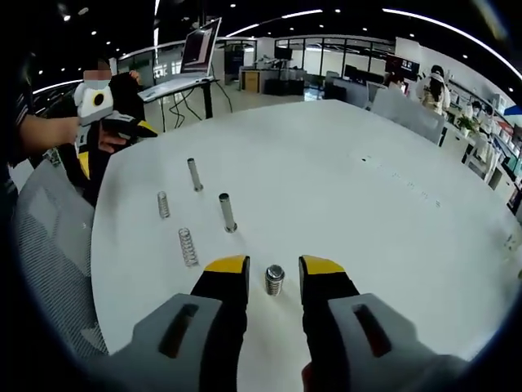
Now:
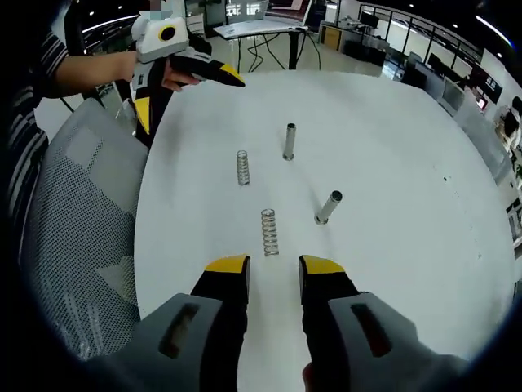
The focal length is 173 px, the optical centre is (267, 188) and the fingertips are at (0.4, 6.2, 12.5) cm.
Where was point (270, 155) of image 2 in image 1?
[184, 191]
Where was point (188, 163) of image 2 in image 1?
[125, 212]
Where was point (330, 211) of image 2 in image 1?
[230, 214]
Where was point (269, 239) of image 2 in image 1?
[187, 254]
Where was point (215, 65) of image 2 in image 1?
[135, 123]
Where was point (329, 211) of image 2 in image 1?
[229, 215]
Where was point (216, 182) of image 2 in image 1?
[145, 221]
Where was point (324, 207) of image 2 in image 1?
[224, 215]
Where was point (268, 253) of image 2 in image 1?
[190, 265]
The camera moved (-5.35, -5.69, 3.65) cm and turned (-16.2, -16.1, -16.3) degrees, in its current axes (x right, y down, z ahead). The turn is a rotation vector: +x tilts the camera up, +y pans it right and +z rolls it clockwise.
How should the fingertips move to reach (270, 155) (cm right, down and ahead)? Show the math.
Same point in image 1: (184, 191)
Lens distortion: small
Without the rotation = (184, 191) rotated by (16.2, 16.1, 16.3) degrees = (244, 127)
Parallax in y = 127 - 155 = -28 px
Pixels from centre = 127 - 188 = -61 px
Depth = (focal length * move down - pixels from centre * move ahead) / parallax = (173 * (-5.69) - (-61) * 3.65) / (-28) = (-984.37 - (-222.65)) / (-28) = -761.72 / (-28) = 27.2 cm
Right of the camera = (x - centre x) * depth / focal length = (270 - 267) * 27.2 / 173 = 0.5 cm
Down from the camera = (y - centre y) * depth / focal length = (155 - 188) * 27.2 / 173 = -5.2 cm
From the fingertips = (right, down, depth) - fingertips = (0.5, -5.2, 27.2) - (0.4, 6.2, 12.5) = (0.1, -11.4, 14.7) cm
Is that point where the fingertips would close? no
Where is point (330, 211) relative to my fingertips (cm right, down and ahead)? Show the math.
Same point in image 1: (230, 214)
Lens distortion: too large to triangulate
Estimated depth ≈ 17.6 cm
Right of the camera ≈ 6.7 cm
Down from the camera ≈ 2.4 cm
From the fingertips = (right, down, depth) - fingertips = (6.7, 2.4, 17.6) - (0.4, 6.2, 12.5) = (6.3, -3.8, 5.1) cm
Is that point where the fingertips would close? no
